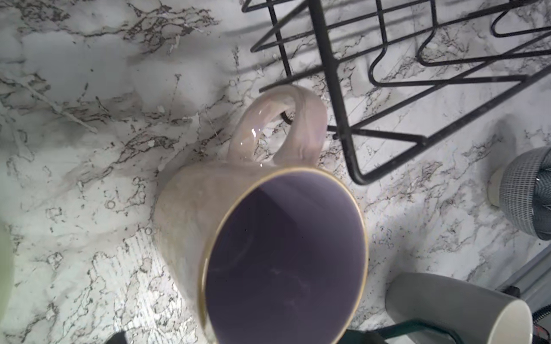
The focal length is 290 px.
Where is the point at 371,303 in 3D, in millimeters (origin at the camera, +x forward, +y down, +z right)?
(327, 136, 104)

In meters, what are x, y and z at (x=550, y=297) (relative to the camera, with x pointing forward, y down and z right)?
(0.583, 0.216, 0.499)

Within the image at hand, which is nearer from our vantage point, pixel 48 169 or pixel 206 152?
pixel 48 169

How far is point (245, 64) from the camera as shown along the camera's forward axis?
23.0 cm

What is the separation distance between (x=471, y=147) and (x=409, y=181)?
12.5 centimetres

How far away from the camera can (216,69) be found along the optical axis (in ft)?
0.715

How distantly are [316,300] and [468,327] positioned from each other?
0.189 m

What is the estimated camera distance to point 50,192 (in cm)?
16.4

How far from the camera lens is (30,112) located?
15.7cm

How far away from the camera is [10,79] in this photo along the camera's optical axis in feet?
0.497

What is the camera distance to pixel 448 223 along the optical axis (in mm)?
394

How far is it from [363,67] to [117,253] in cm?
26.8

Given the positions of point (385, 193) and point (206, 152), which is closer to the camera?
point (206, 152)

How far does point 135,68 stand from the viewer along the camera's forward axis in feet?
0.615

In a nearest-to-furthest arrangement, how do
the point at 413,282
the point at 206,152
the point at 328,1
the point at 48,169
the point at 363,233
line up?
the point at 363,233
the point at 48,169
the point at 206,152
the point at 328,1
the point at 413,282

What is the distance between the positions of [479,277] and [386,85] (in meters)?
0.317

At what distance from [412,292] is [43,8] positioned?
384mm

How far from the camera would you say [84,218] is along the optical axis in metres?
0.174

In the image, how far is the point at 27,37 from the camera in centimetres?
15.5

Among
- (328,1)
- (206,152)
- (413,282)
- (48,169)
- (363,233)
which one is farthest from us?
(413,282)

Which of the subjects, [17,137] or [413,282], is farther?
[413,282]

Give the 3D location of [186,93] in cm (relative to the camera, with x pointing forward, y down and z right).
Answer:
(20.7, -5.3, -6.6)

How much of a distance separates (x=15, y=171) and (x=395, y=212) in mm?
343
